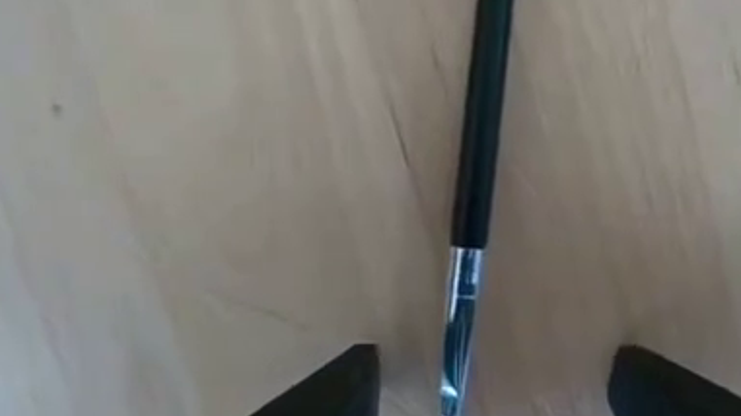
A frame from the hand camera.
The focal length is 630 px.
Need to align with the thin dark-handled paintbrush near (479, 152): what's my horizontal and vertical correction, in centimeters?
0.5 centimetres left and 3.7 centimetres up in the gripper's own frame.
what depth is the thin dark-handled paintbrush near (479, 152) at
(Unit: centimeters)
10.0 centimetres or so.
